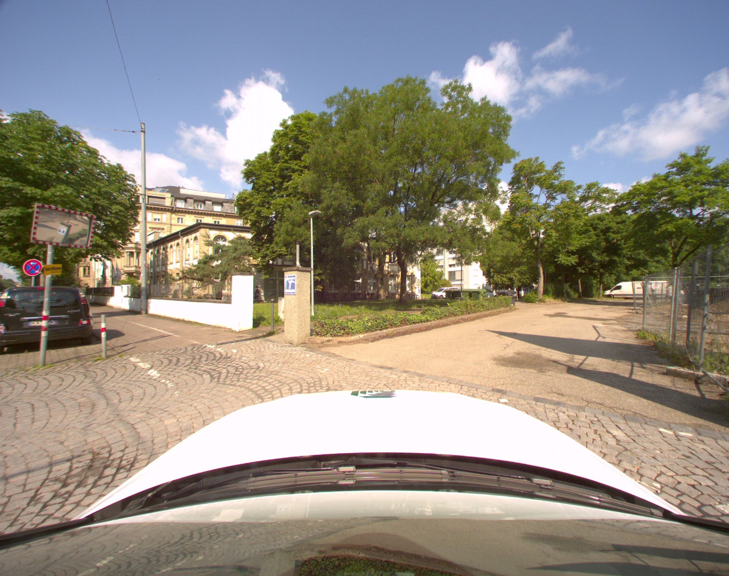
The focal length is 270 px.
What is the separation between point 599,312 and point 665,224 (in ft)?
35.3

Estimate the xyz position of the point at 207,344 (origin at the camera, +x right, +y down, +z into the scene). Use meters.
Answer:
(-4.11, 1.46, 6.91)

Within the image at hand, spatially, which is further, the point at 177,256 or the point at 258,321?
the point at 177,256

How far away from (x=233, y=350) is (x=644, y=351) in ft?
31.4

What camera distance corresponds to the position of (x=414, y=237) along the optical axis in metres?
13.0

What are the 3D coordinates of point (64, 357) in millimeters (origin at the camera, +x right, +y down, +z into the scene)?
(-6429, 1476, 5750)

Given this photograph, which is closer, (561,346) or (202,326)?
(561,346)

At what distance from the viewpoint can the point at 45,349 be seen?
6.59 metres

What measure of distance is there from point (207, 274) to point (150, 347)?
1614 cm

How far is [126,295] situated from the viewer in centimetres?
2093

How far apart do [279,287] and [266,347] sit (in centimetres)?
2264

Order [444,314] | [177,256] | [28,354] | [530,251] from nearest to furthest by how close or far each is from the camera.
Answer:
[28,354] < [444,314] < [530,251] < [177,256]

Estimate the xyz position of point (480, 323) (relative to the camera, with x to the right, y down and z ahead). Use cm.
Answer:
(460, 153, 1132)

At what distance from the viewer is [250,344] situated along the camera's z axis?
22.2 feet

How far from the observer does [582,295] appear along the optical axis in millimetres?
37307

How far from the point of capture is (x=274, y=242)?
23148mm

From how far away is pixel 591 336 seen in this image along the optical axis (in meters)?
8.71

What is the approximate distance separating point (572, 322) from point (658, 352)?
7.98 metres

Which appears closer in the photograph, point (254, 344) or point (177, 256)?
point (254, 344)

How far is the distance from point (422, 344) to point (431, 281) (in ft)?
153

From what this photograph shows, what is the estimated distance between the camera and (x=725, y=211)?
1742 centimetres

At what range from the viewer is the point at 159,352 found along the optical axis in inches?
244

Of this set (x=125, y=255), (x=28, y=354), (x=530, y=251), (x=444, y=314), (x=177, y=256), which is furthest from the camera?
(x=125, y=255)
